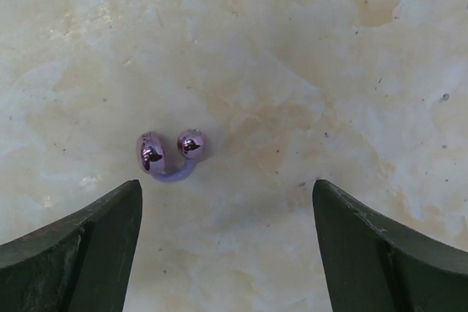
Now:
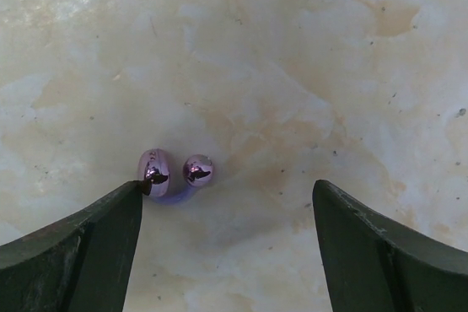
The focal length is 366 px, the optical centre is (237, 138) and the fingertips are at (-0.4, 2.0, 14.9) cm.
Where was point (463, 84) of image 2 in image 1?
[445, 71]
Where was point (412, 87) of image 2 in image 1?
[397, 74]
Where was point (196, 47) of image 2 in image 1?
[197, 36]
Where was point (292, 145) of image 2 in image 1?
[286, 127]
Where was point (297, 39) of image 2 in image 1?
[288, 29]
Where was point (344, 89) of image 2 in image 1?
[333, 75]
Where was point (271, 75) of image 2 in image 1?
[265, 62]
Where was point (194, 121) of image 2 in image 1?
[196, 103]
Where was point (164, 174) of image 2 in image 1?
[159, 153]
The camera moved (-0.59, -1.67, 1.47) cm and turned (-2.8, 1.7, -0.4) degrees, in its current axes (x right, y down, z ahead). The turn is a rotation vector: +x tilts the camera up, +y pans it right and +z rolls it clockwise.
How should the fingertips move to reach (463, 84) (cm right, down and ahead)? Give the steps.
Match in image 1: (445, 71)
Lens distortion: small
With the camera's turn undone = (445, 71) rotated by (2.8, -1.7, 0.4) degrees = (433, 55)
Parallax in x = 433 - 463 = -30 px
Pixels from centre = 433 - 237 = 196 px
Depth = (focal length × move right - pixels from centre × move ahead) / parallax = (366 × (-0.59) - 196 × 1.47) / (-30) = (-215.94 - 288.12) / (-30) = -504.06 / (-30) = 16.8 cm
Right of the camera = (x - centre x) × depth / focal length = (463 - 237) × 16.8 / 366 = 10.4 cm
Down from the camera = (y - centre y) × depth / focal length = (84 - 138) × 16.8 / 366 = -2.5 cm
From the fingertips = (right, down, depth) - fingertips = (10.4, -2.5, 16.8) - (-0.4, 2.0, 14.9) = (10.8, -4.5, 1.9) cm
Would the fingertips close on that exact spot? no
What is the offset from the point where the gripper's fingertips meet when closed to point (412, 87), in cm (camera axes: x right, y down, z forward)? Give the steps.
Match in image 1: (397, 74)
Lens distortion: small
With the camera's turn undone = (397, 74) rotated by (2.8, -1.7, 0.4) degrees = (386, 57)
Parallax in y = 57 - 87 = -30 px
Pixels from centre = 57 - 138 = -81 px
Depth = (focal length × move down - pixels from centre × move ahead) / parallax = (366 × (-1.67) - (-81) × 1.47) / (-30) = (-611.22 - (-119.07)) / (-30) = -492.15 / (-30) = 16.4 cm
Right of the camera = (x - centre x) × depth / focal length = (412 - 237) × 16.4 / 366 = 7.8 cm
Down from the camera = (y - centre y) × depth / focal length = (87 - 138) × 16.4 / 366 = -2.3 cm
From the fingertips = (right, down, depth) - fingertips = (7.8, -2.3, 16.4) - (-0.4, 2.0, 14.9) = (8.2, -4.3, 1.5) cm
Would the fingertips close on that exact spot? no
